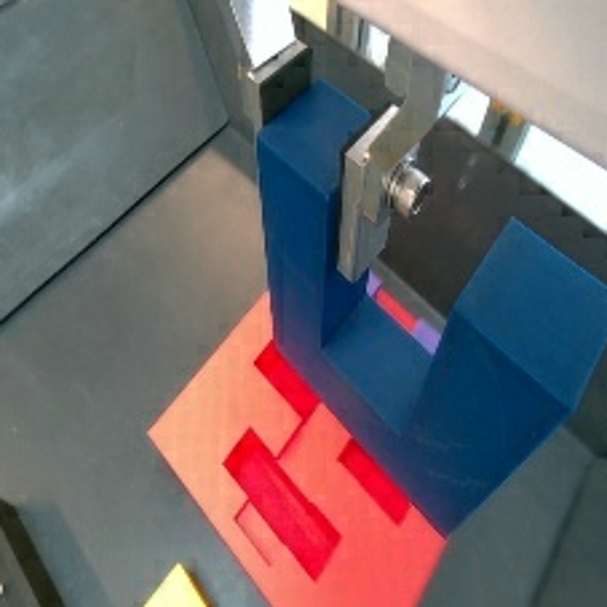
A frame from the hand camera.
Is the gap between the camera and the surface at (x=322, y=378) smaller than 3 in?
no
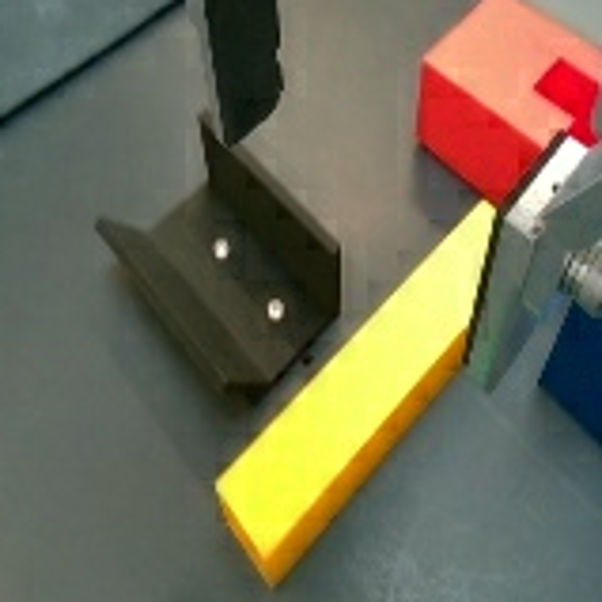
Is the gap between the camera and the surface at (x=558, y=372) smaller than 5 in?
no
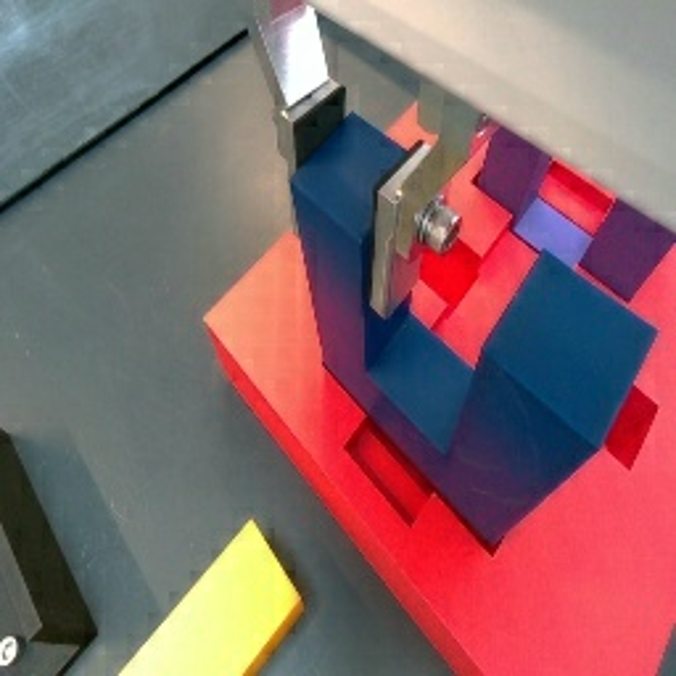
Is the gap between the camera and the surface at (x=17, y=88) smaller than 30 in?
yes
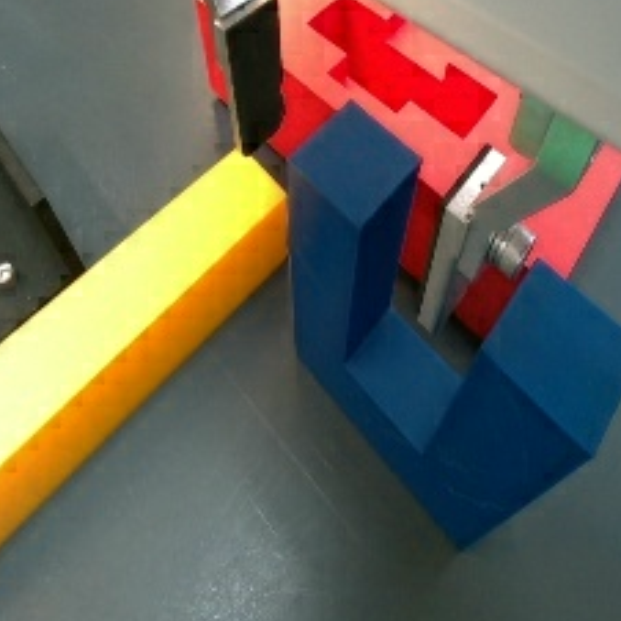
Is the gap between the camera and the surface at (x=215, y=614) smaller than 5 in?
no
